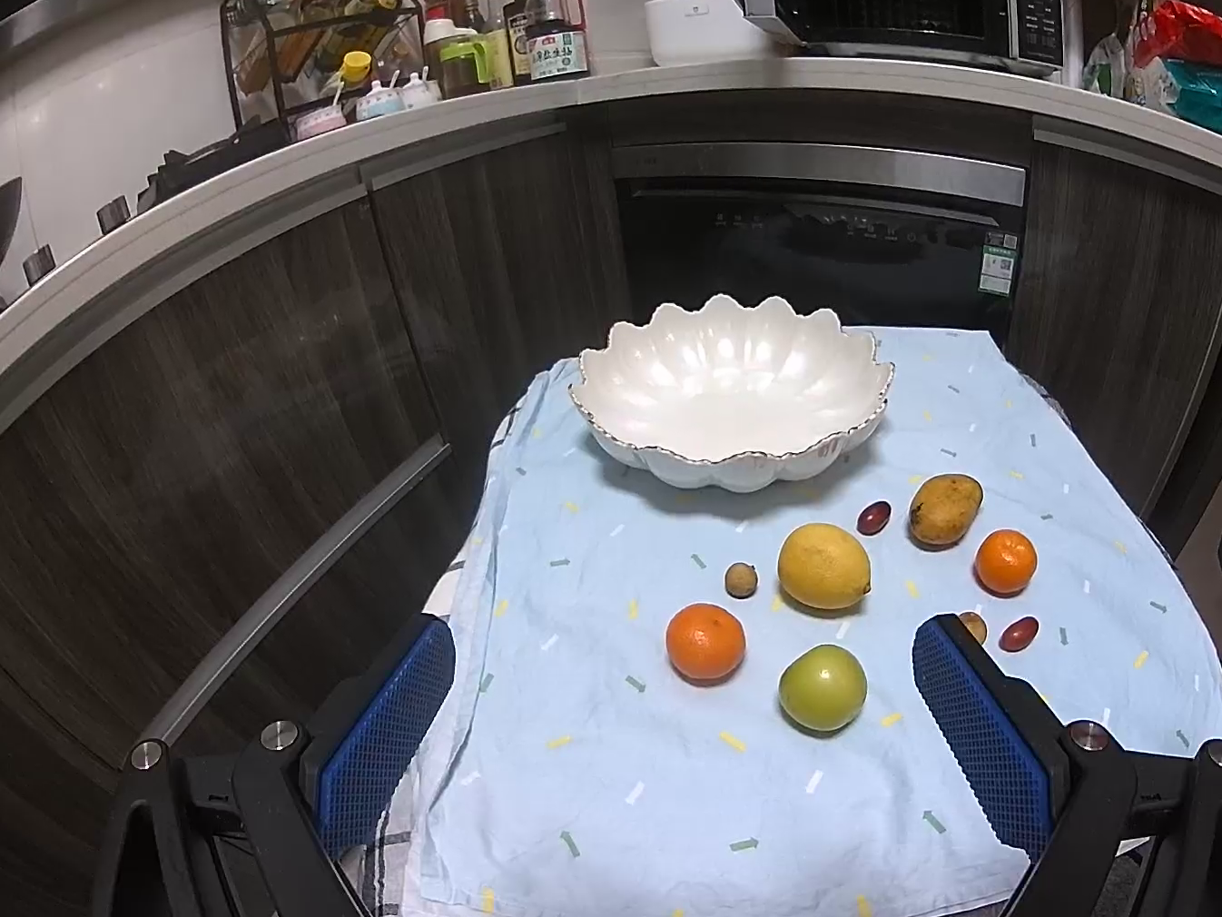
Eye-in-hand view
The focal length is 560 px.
**Question:** Jaw opening for the lemon? [m] Return JSON.
**Answer:** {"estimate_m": 0.058}

